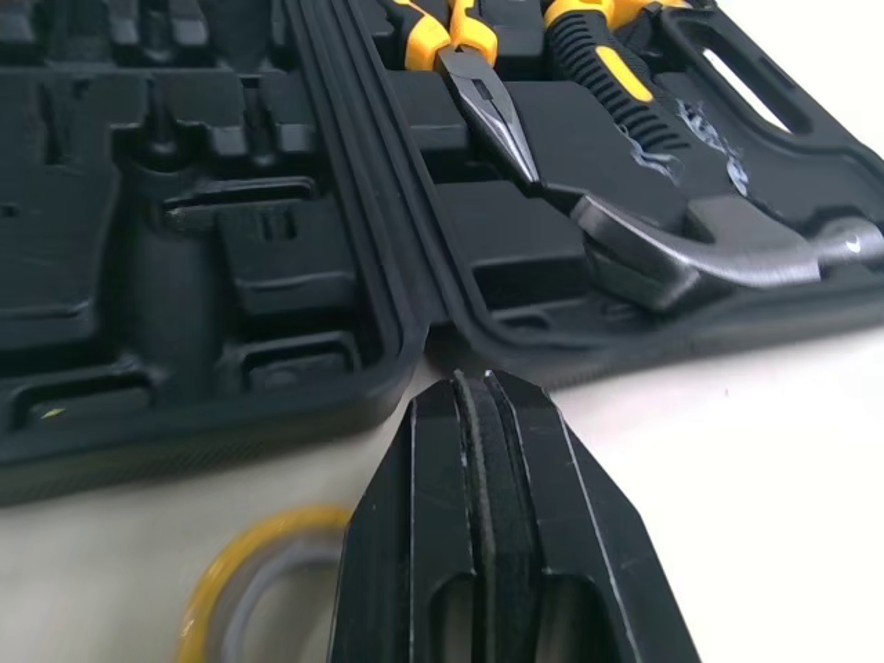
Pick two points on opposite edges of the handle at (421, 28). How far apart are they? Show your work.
True size ≈ 1.6 cm
Edges: (399, 37), (439, 22)
Size in pixels = √((439 − 399)² + (37 − 22)²) = 43 px
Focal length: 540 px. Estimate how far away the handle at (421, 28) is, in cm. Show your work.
Depth = focal length × true size / size in pixels = 540 × 1.6 / 43 = 20.1 cm
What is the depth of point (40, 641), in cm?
9.7
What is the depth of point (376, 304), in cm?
12.6
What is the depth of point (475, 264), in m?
0.136
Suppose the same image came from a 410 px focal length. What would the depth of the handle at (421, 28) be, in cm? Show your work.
Depth = focal length × true size / size in pixels = 410 × 1.6 / 43 = 15.3 cm
